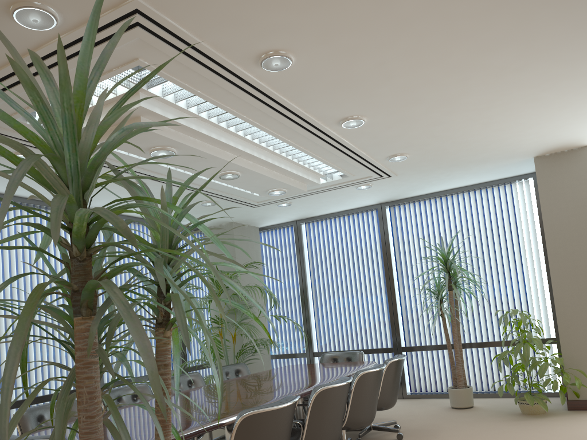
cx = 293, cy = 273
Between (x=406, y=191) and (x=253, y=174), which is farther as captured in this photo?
(x=406, y=191)

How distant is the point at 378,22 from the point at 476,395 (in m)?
5.71

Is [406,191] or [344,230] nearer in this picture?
[406,191]

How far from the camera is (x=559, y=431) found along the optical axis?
16.6 feet

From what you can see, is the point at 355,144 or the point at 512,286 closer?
the point at 355,144

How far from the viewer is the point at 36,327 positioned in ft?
19.1

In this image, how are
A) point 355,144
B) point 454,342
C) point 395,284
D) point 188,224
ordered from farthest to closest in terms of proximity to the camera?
1. point 395,284
2. point 454,342
3. point 355,144
4. point 188,224

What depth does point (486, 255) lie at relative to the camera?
729 cm

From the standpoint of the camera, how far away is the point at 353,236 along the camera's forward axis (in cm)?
827

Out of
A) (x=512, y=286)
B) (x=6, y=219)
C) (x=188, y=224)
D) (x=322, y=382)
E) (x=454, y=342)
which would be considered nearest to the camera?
(x=188, y=224)

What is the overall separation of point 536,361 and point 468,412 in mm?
1079

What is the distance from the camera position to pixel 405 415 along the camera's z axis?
648 centimetres

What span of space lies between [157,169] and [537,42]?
3.59m

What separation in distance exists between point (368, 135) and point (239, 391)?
107 inches

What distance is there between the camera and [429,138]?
16.7ft

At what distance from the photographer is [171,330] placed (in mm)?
1253

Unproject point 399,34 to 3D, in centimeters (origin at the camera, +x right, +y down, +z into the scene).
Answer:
(65, -148, 312)

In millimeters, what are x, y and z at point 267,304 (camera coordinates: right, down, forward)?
(-468, 552, 9073)

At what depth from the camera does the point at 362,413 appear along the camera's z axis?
4.51 metres

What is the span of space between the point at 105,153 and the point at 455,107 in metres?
4.00

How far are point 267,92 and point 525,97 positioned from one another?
2.24 metres

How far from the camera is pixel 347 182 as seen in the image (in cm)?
646

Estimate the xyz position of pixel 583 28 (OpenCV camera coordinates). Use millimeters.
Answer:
(1865, -1580, 3254)
